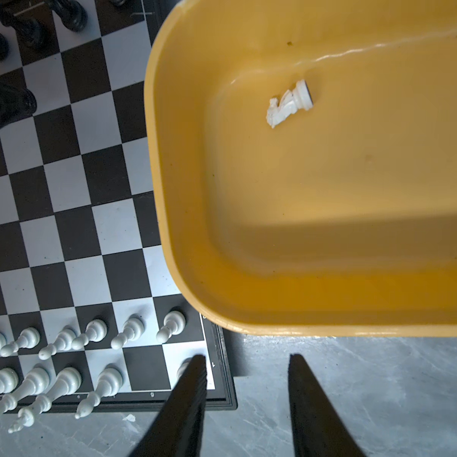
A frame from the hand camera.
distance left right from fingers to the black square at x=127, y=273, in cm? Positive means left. 9.0
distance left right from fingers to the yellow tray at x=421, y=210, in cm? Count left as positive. -11.6
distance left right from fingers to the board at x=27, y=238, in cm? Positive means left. 17.8
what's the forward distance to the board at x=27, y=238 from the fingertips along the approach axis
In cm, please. 12.4
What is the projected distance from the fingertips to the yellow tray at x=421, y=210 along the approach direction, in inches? 3.5
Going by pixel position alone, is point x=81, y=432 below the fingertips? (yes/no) Yes.
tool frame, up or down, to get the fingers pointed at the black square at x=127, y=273 down
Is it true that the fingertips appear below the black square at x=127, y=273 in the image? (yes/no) Yes.
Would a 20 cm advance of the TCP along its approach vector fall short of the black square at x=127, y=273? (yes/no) No.
